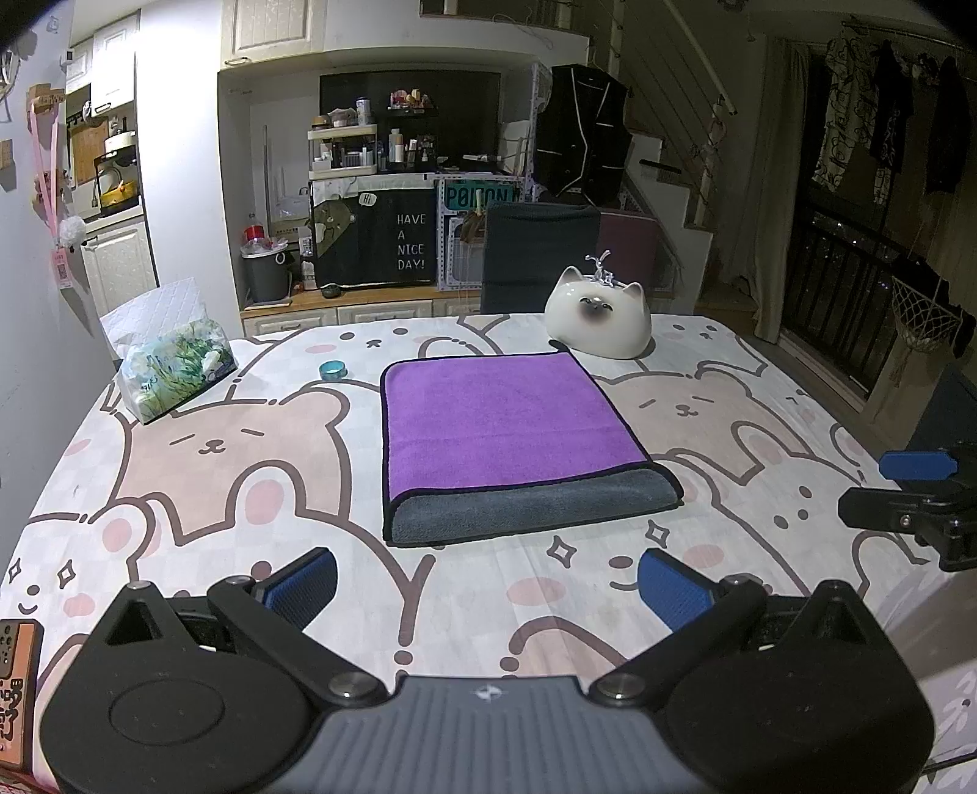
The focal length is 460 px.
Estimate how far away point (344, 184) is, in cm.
183.2
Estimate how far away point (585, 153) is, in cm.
180.0
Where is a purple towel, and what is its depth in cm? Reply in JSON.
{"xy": [493, 422], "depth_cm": 53.8}
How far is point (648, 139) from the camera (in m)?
1.819
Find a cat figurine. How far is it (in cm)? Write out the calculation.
Location: (598, 315)
Edges: (556, 283), (651, 329)
Size in pixels = √((651 − 556)² + (329 − 283)²) = 106 px
True size ≈ 16.7 cm
Distance from the camera = focal length × true size / size in pixels = 460 × 16.7 / 106 = 72.5 cm
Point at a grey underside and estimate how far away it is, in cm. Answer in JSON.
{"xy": [428, 519], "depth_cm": 40.3}
